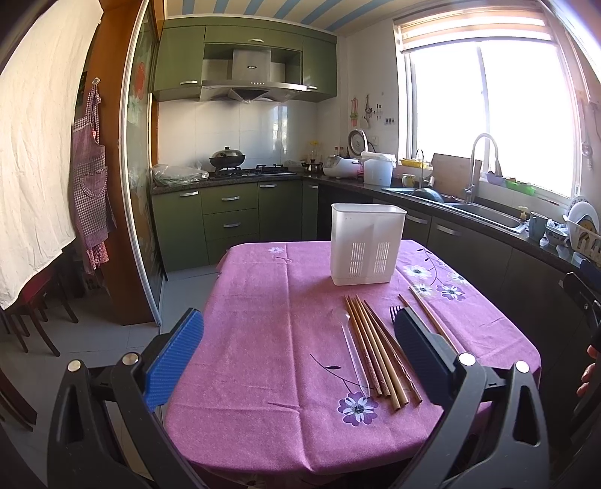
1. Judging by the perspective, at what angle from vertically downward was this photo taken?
around 68°
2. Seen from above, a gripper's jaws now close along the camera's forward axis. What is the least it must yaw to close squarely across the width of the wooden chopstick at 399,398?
around 86°
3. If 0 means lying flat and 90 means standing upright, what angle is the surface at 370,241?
around 88°
